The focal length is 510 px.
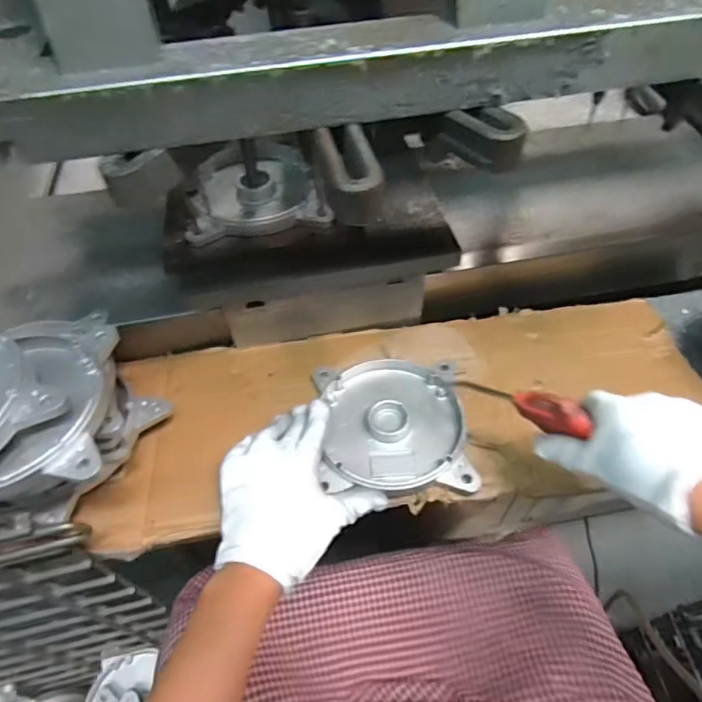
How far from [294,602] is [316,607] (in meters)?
0.03

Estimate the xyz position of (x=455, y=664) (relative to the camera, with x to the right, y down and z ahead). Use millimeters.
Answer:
(106, 321, 518)

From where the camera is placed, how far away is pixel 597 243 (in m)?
0.61

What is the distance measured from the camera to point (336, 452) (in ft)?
1.52

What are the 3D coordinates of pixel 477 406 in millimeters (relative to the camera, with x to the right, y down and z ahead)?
(125, 55, 501)

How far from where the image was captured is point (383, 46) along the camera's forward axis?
298 mm

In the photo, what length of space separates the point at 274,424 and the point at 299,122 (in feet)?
0.88

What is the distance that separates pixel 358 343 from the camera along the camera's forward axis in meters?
0.57

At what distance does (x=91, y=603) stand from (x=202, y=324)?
30.0 centimetres

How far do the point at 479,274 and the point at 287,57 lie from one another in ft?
1.22

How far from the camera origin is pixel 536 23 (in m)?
0.31

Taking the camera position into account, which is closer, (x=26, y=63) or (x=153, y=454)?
(x=26, y=63)

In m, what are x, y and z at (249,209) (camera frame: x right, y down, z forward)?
(-0.107, -0.149, 0.534)

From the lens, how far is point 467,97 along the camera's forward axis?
324 mm

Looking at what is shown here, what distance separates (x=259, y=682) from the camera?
20.09 inches

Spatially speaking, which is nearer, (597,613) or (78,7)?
(78,7)

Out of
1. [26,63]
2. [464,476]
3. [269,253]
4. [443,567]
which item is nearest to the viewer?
[26,63]

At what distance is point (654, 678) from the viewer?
2.658 feet

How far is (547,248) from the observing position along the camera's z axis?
0.61 meters

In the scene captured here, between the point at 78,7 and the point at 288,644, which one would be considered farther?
the point at 288,644

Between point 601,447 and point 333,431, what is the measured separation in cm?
23.0

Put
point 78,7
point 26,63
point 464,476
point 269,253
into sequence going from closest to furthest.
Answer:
1. point 78,7
2. point 26,63
3. point 464,476
4. point 269,253

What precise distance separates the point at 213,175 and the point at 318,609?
507mm
